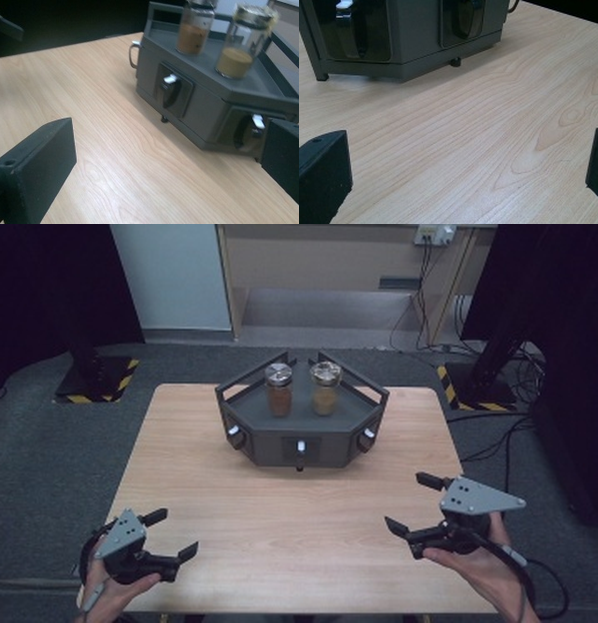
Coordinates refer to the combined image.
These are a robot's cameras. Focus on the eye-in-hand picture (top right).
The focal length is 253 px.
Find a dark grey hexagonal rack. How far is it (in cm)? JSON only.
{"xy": [398, 30], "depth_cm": 32.5}
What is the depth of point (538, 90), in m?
0.39
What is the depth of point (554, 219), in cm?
22.7
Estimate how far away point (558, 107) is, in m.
0.36
